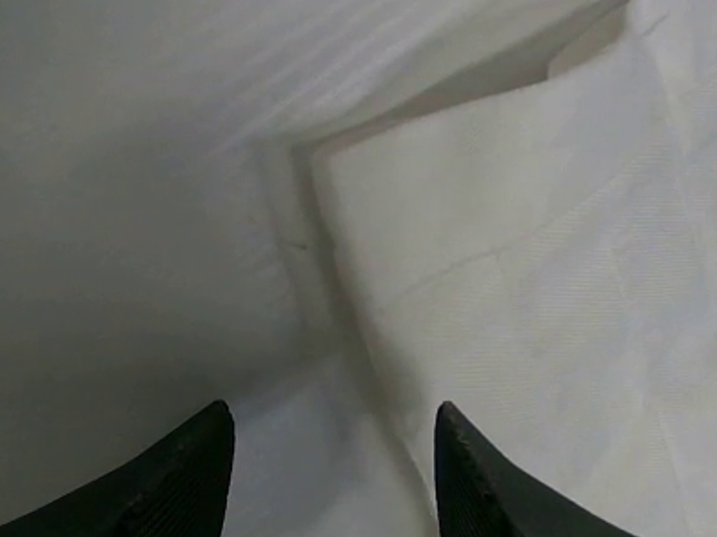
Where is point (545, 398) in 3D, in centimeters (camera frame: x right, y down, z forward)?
(5.4, 3.7, 20.2)

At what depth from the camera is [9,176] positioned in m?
0.12

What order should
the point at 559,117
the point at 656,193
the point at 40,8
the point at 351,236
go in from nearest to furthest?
the point at 40,8 → the point at 351,236 → the point at 559,117 → the point at 656,193

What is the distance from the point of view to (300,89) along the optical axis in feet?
0.46

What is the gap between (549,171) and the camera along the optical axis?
181mm

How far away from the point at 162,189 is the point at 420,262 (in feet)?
0.21

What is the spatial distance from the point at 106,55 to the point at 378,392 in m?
0.09

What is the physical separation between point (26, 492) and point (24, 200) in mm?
54

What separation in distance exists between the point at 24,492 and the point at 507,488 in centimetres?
9.0

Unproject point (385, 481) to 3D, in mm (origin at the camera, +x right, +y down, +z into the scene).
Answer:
(7, 55, 180)

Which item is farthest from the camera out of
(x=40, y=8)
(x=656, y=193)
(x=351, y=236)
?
(x=656, y=193)

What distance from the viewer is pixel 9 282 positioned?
4.71 inches

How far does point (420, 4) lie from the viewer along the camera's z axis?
0.15 m

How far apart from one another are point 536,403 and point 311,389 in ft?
0.25

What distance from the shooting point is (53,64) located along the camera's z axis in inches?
4.57

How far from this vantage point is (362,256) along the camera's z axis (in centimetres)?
15.8

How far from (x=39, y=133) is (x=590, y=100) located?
0.13 metres

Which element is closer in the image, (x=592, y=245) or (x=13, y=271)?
(x=13, y=271)

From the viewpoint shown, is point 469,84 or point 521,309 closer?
point 469,84

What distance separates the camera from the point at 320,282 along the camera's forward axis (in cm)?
15.4

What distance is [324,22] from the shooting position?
0.14m

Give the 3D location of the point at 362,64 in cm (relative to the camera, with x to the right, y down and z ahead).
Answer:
(0.1, -4.1, 14.7)
